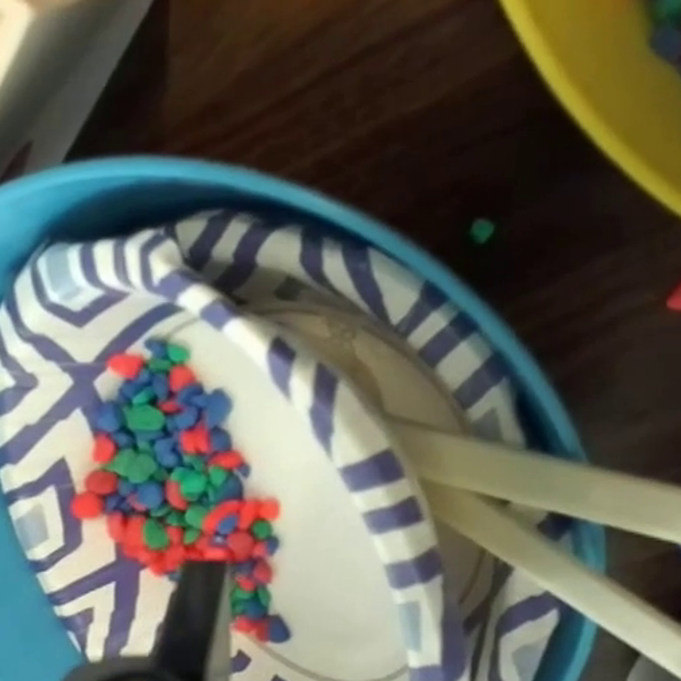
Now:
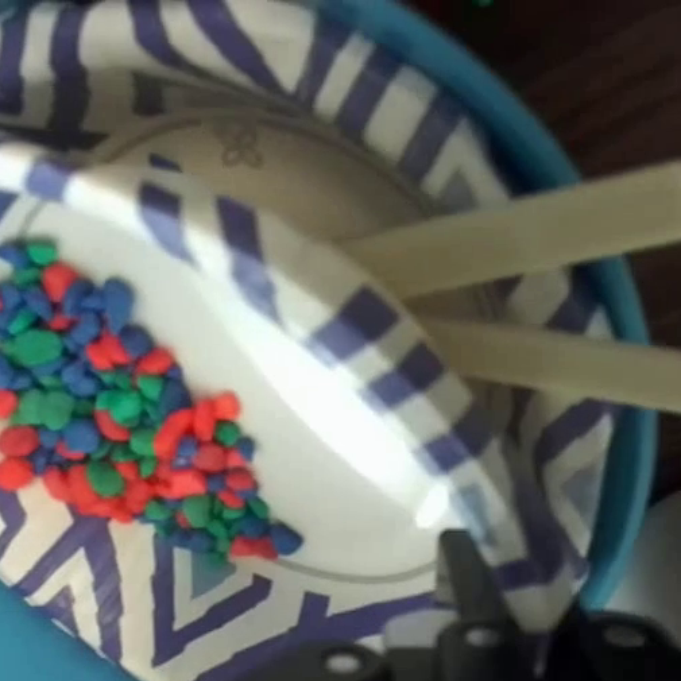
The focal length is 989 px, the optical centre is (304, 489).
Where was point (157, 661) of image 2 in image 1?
out of view
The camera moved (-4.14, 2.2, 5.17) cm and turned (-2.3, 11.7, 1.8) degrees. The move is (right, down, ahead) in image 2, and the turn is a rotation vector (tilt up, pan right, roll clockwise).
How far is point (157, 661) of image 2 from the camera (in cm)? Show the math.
Match in image 1: out of view, so can't triangulate
Estimated depth ≈ 22.2 cm
